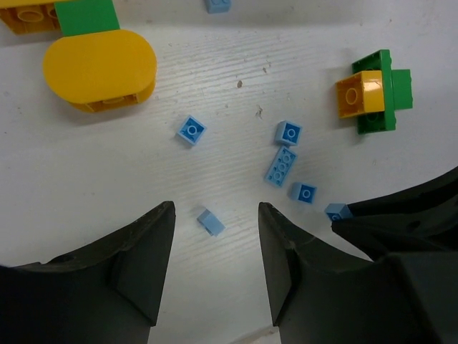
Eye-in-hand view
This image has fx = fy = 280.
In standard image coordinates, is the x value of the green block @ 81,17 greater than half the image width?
no

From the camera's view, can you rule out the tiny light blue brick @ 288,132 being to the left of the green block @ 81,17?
yes

